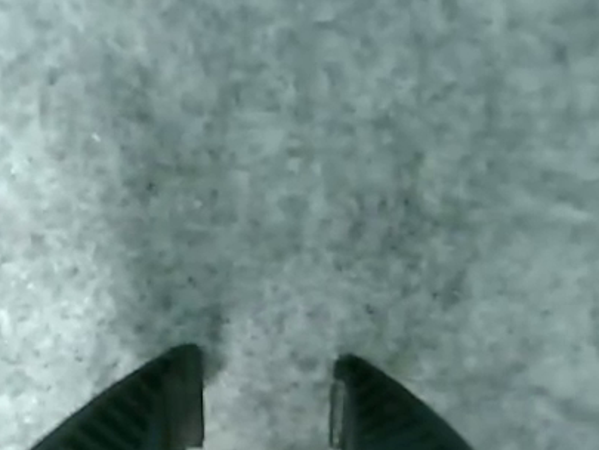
How much more distant from the viewpoint is the spot at pixel [292, 330] than the spot at pixel [280, 27] (cm)?

2.3 centimeters

depth from camera for the spot at pixel [441, 252]
Give it in cm.

12.3 centimeters

Can you estimate how far the spot at pixel [425, 373] is from the spot at pixel [280, 27] (cm)?

7.1 centimeters

